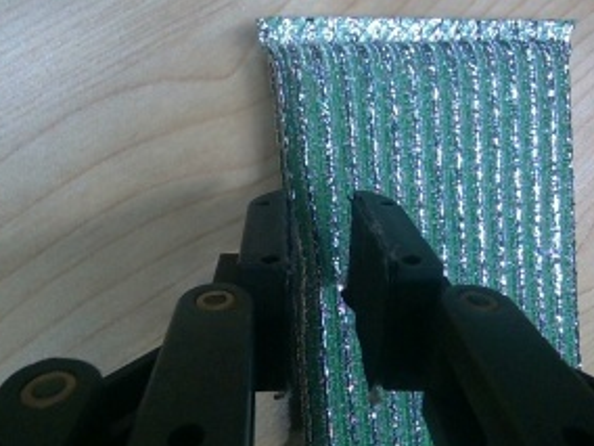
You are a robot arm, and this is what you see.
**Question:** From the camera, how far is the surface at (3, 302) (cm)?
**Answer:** 11.1 centimeters

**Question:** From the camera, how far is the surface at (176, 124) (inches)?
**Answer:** 4.7 inches

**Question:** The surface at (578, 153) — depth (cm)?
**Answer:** 15.4 centimeters

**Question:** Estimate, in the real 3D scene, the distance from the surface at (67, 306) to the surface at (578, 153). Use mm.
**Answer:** 164 millimeters

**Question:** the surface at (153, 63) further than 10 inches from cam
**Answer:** no

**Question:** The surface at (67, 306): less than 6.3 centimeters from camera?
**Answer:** no

